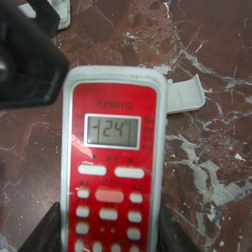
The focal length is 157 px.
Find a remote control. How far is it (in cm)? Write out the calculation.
Position in the image: (112, 163)
Endpoints: (61, 161), (162, 164)
Apparent size = √((162 − 61)² + (164 − 161)²) = 101 px
True size ≈ 5.2 cm
Distance from the camera = focal length × true size ÷ apparent size = 157 × 5.2 ÷ 101 = 8.1 cm
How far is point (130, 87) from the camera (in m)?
0.077
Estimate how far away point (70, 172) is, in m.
0.081
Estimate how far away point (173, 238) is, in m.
0.066
